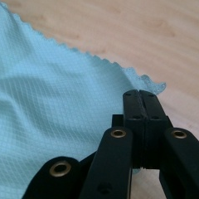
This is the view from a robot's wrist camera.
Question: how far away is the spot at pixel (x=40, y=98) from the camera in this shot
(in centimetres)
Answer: 14 centimetres

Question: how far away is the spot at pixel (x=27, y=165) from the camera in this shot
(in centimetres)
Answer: 11 centimetres

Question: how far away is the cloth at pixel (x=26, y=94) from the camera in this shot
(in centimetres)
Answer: 13 centimetres

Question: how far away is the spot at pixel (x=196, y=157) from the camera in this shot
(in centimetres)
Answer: 6 centimetres

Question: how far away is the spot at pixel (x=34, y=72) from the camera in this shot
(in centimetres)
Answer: 16 centimetres

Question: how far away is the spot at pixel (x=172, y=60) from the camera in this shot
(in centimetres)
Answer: 17 centimetres

